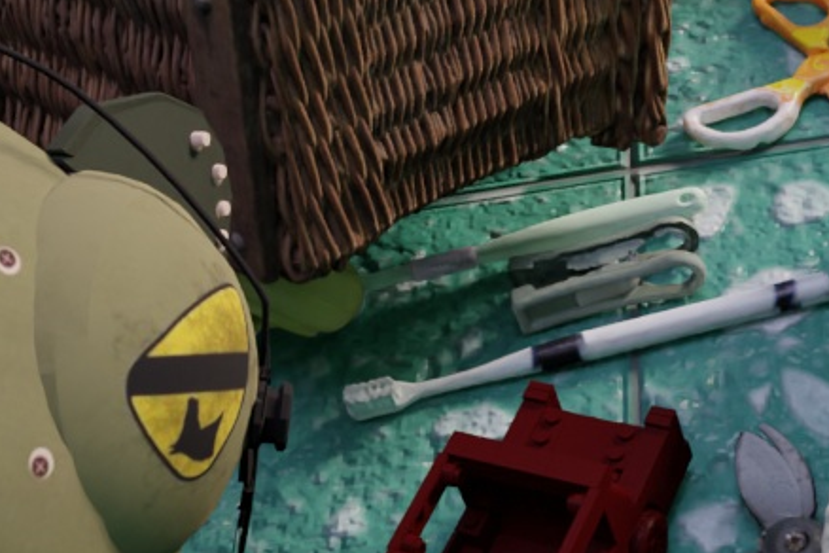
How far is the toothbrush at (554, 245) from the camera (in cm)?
69.0
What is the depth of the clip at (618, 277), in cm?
66.2
